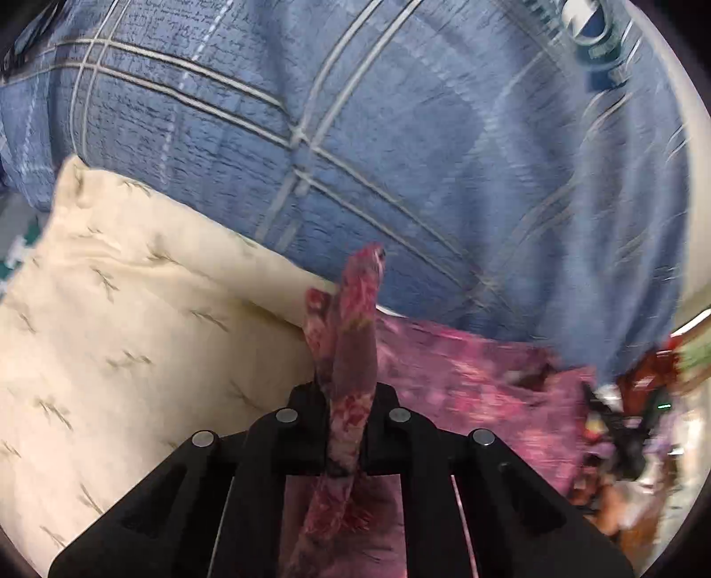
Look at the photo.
From the viewpoint of this photo, the pink floral cloth garment near (467, 374) is seventeen centimetres away.
Along the camera's viewing axis, the blue plaid bedsheet near (400, 147) is twelve centimetres out.
The range offset of point (467, 249) beyond point (279, 176) is three centimetres.
In camera coordinates, point (249, 344) has a depth of fourteen centimetres.
As far as I can tell, the cream patterned pillow near (133, 320) is ten centimetres from the camera.
